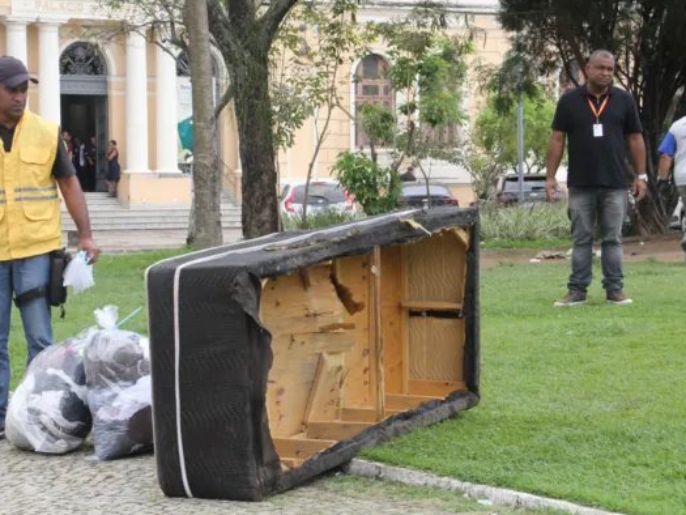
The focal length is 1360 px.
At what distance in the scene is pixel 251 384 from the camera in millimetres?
5673

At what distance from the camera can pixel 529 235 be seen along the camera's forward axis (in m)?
24.6

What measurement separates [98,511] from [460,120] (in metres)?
30.2

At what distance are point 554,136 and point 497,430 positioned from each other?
15.7 ft

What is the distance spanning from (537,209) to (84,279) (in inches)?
757

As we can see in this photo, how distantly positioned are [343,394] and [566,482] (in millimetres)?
1464

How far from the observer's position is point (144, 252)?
24.9 meters

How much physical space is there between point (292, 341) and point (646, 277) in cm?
886

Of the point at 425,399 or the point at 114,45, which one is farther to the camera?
the point at 114,45

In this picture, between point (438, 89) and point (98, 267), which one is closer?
point (98, 267)

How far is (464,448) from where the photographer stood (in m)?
6.42

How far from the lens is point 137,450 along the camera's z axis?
6916 mm

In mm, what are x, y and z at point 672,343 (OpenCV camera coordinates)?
(2167, 563, 8993)

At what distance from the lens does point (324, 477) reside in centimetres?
623

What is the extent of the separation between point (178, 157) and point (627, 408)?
36485 millimetres

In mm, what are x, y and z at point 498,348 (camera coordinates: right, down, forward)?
(1083, 633, 9493)

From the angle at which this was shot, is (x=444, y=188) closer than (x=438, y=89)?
No

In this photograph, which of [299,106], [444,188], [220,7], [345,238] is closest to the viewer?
[345,238]

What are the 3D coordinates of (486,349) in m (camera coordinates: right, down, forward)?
(1.00, 0.64, 9.51)

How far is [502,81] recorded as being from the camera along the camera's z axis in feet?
85.8

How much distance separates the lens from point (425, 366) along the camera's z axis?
24.7ft

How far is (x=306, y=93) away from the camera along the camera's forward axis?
28667mm

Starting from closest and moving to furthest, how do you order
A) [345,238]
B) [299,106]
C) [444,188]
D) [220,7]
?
[345,238] < [220,7] < [299,106] < [444,188]
